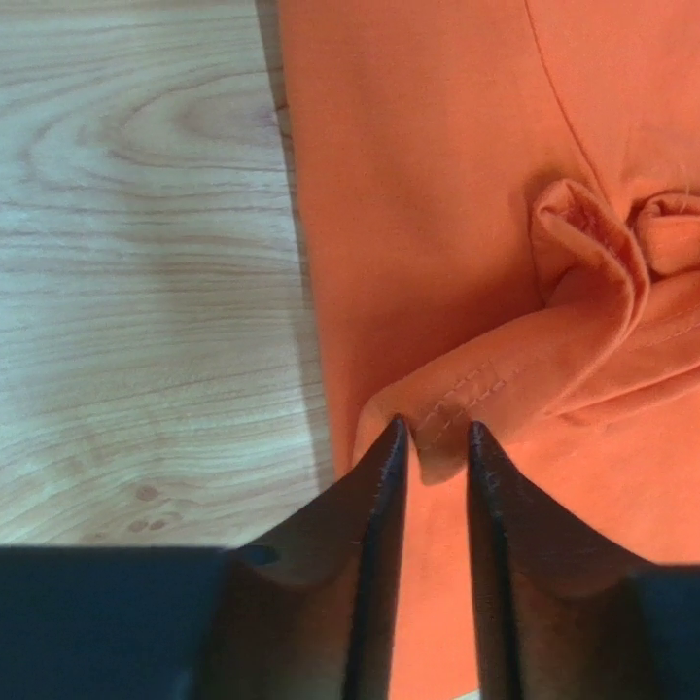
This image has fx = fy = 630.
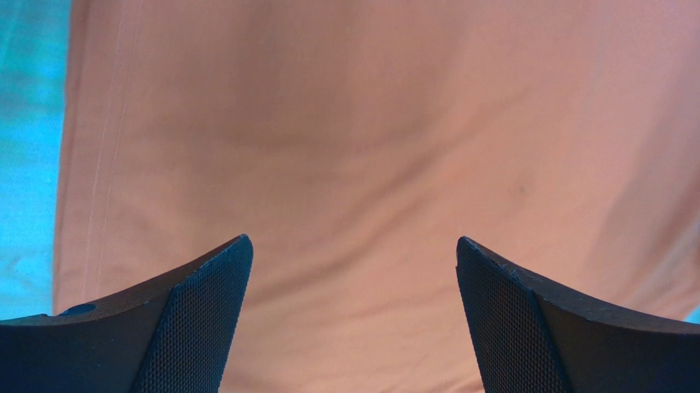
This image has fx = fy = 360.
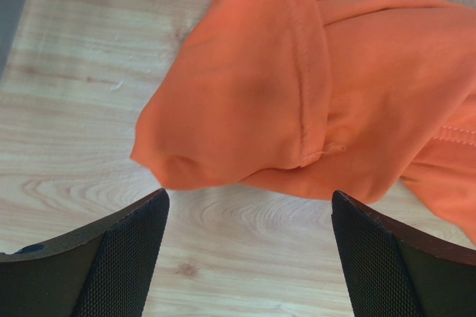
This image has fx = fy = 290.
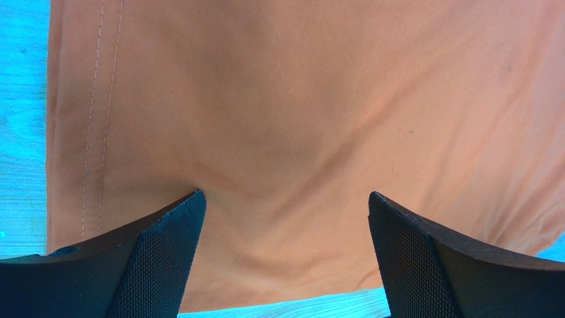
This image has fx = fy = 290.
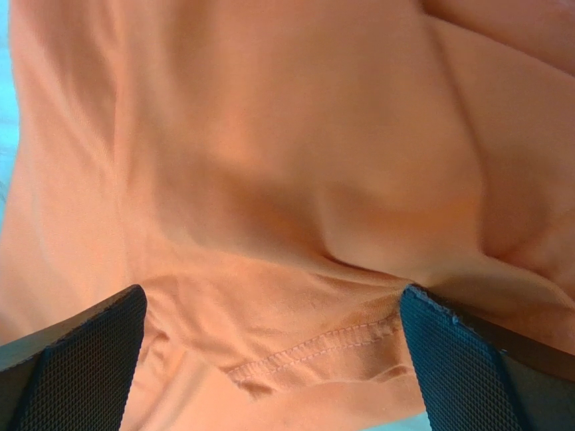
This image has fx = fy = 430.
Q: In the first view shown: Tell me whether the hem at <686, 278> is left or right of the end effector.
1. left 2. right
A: 2.
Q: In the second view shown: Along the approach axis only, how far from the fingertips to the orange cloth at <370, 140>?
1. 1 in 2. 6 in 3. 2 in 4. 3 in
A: 4.
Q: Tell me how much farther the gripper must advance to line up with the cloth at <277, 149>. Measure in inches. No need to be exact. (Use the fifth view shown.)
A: 1 in
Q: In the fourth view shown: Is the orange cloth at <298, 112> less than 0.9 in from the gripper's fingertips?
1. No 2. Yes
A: 1.
